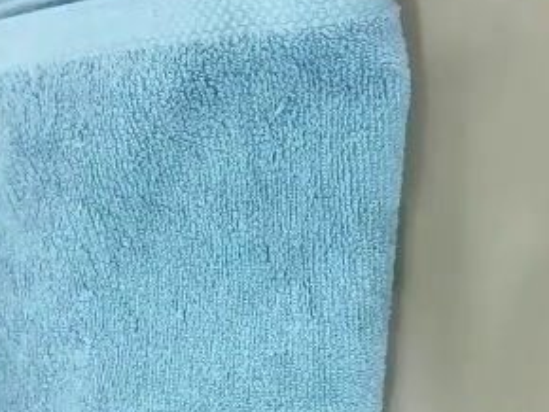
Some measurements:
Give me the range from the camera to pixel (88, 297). 23.9 cm
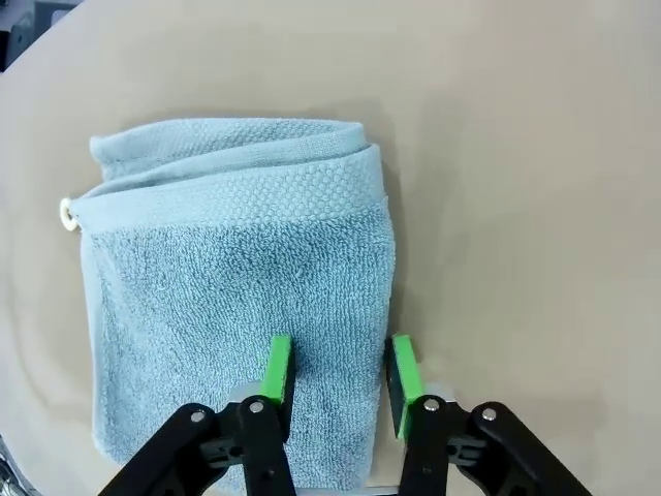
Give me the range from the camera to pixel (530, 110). 12.1 cm
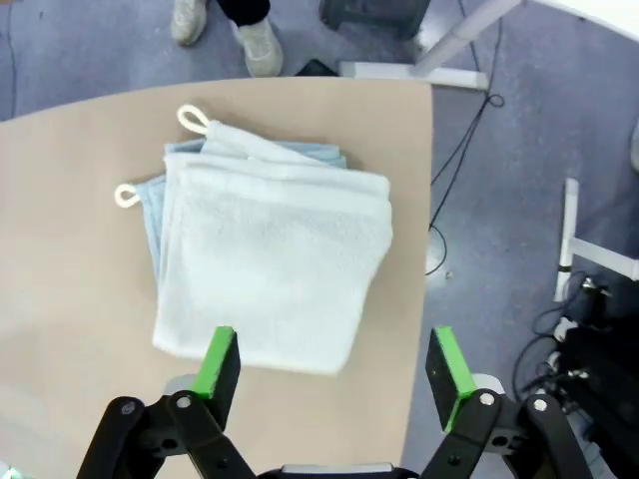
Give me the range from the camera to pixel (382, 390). 35.9 cm
